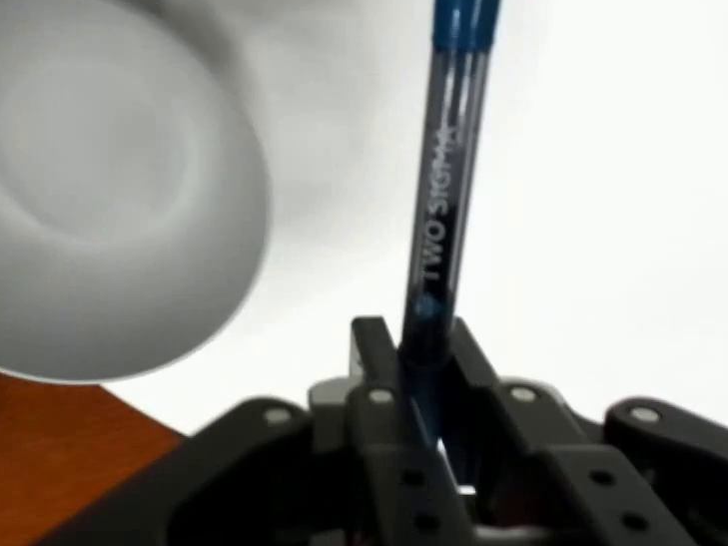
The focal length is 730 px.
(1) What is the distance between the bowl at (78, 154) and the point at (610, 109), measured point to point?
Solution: 24.3 centimetres
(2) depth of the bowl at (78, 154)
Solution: 32.4 centimetres
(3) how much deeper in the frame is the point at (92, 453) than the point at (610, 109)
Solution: 104.1 centimetres
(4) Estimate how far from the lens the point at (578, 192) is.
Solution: 37.1 centimetres
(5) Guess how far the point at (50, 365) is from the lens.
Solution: 31.3 centimetres
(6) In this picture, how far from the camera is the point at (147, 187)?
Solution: 33.5 centimetres
